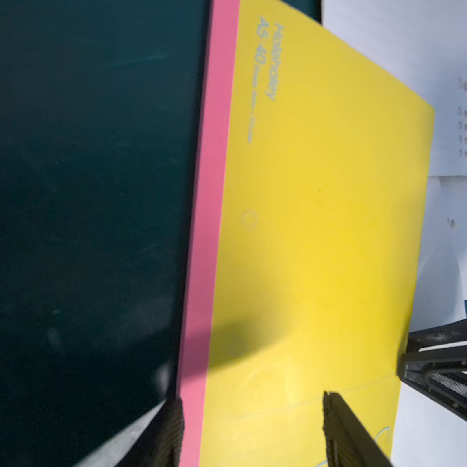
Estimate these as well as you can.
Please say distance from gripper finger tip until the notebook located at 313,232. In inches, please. roughly 2.7 inches
